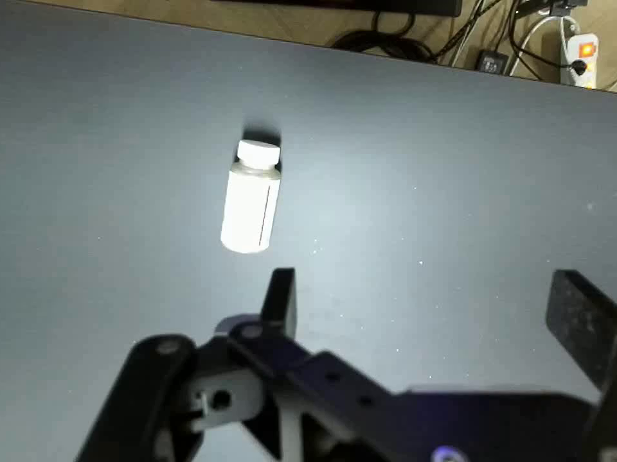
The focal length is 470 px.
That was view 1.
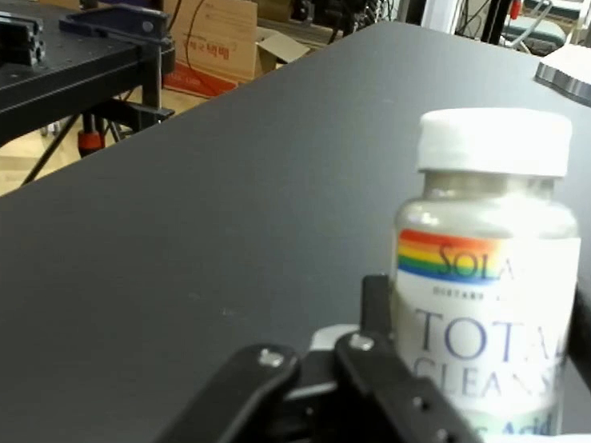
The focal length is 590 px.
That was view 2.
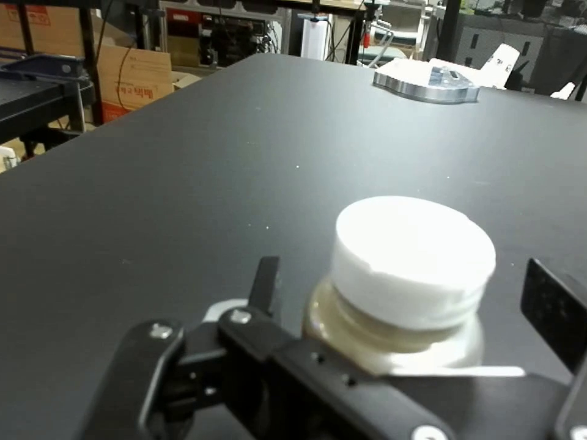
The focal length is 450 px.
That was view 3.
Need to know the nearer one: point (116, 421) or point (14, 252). Point (116, 421).
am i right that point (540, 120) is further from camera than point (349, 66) No.
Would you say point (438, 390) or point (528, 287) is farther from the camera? Point (528, 287).
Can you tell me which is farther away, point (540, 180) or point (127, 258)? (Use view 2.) Point (127, 258).
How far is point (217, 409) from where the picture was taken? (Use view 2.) 10.2cm.
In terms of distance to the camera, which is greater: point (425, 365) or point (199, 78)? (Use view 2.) Point (199, 78).
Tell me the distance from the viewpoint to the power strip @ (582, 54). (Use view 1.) 119.7cm.
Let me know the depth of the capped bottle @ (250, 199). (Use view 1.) 47.0cm.
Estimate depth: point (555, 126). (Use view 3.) 67.4cm.
